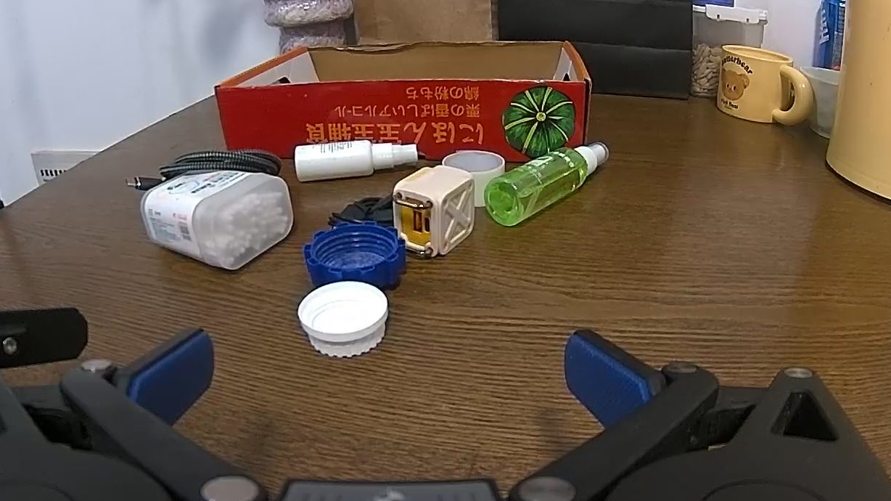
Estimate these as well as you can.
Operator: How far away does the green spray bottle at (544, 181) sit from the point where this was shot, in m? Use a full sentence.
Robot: The distance from the camera to the green spray bottle at (544, 181) is 0.337 metres.
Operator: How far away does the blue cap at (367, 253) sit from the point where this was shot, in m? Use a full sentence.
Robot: The distance from the camera to the blue cap at (367, 253) is 0.295 metres.
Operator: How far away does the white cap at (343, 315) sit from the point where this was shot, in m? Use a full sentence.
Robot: The distance from the camera to the white cap at (343, 315) is 0.239 metres.
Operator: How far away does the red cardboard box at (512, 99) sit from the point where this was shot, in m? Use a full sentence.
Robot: The distance from the camera to the red cardboard box at (512, 99) is 0.412 metres.
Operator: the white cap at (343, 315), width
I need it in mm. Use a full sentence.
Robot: The real width of the white cap at (343, 315) is roughly 40 millimetres.
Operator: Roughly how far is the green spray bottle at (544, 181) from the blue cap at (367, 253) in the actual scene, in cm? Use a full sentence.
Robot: The green spray bottle at (544, 181) and the blue cap at (367, 253) sit about 12.6 centimetres from each other.
